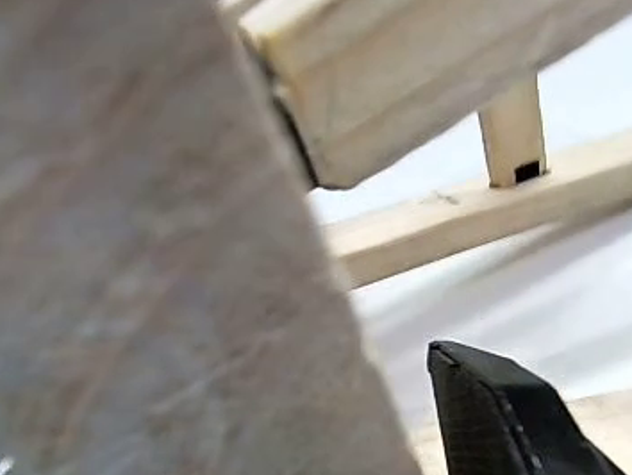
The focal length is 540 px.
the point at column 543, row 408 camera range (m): 0.06
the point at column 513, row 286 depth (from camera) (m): 0.23
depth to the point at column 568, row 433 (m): 0.06
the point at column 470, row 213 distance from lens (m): 0.26
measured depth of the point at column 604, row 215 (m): 0.25
